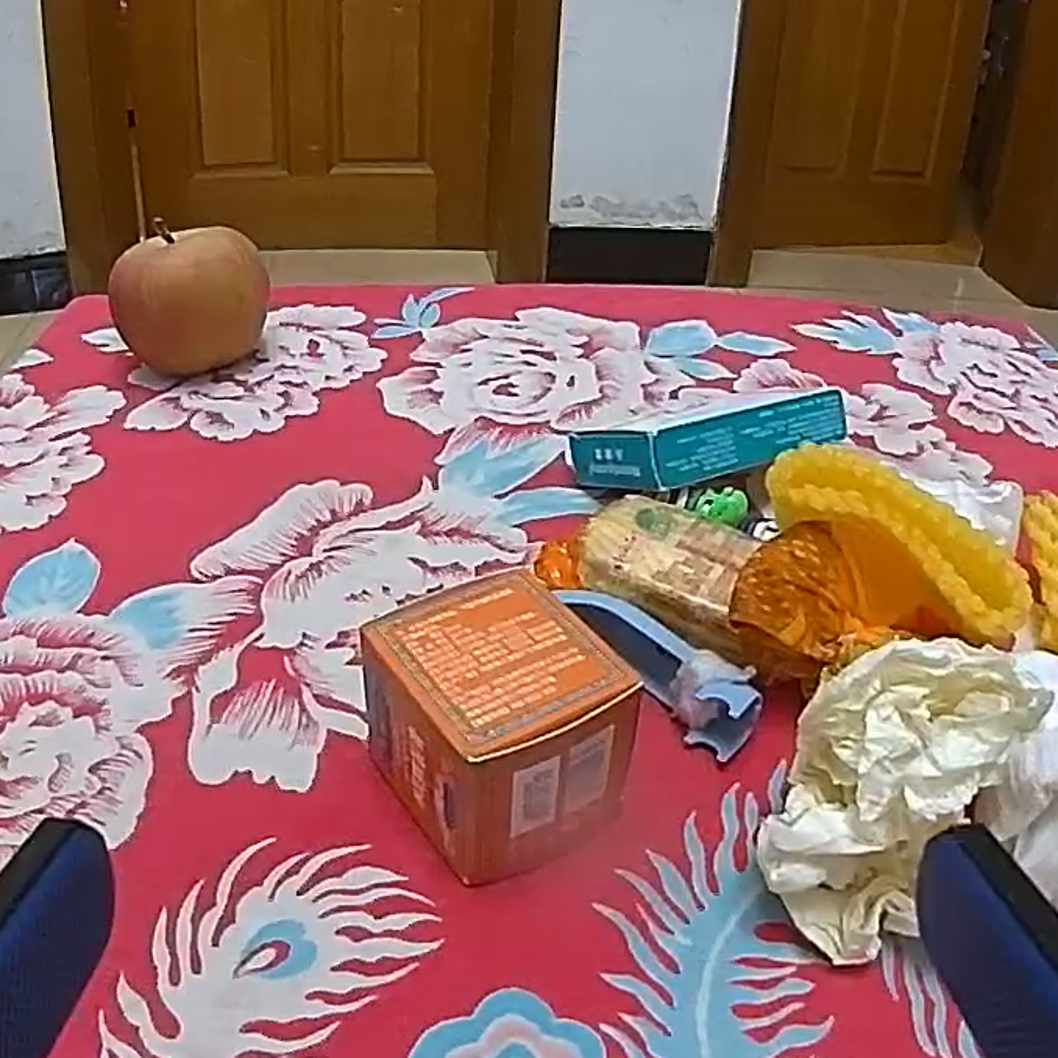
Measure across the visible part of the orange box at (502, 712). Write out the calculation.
Real span ≈ 6.5 cm
Endpoints: (442, 591), (570, 847)
Span in pixels = √((570 - 442)² + (847 - 591)²) = 286 px
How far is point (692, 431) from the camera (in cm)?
30.1
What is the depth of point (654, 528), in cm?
28.3
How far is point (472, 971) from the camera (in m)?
0.189
